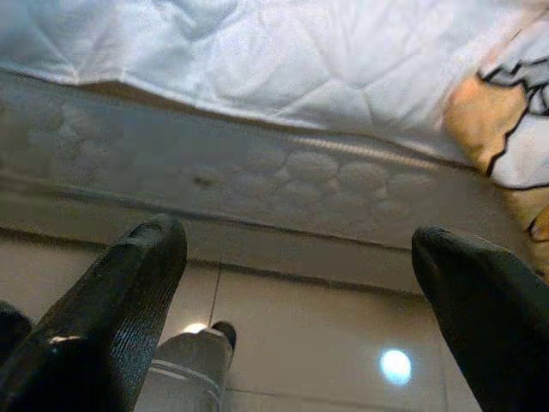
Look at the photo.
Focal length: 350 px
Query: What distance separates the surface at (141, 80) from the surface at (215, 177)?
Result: 17.4 cm
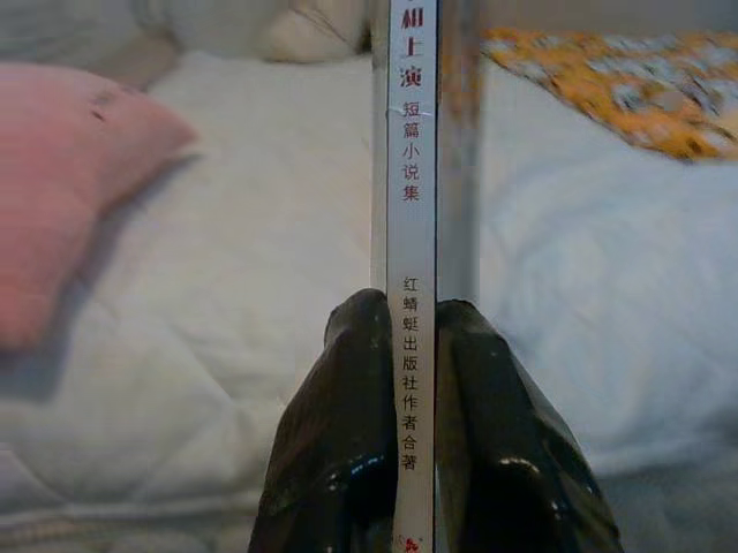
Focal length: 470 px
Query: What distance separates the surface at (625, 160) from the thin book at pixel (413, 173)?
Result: 59.1 cm
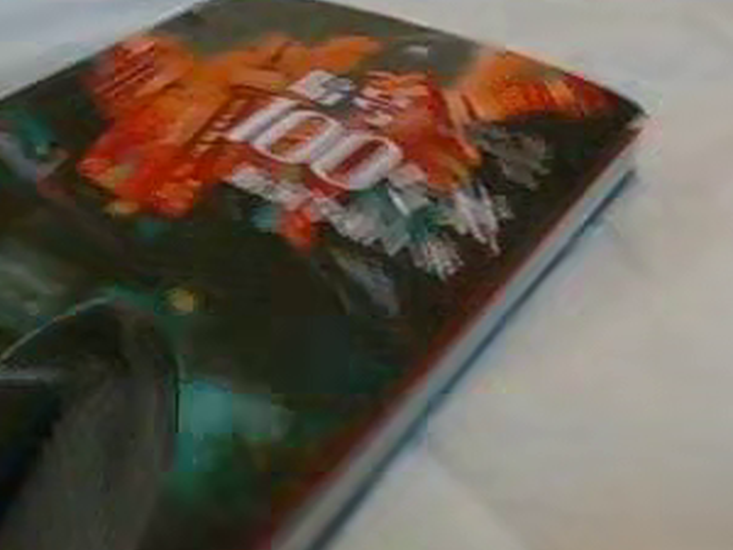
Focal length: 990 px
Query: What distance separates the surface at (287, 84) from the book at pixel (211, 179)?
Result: 5.1 cm
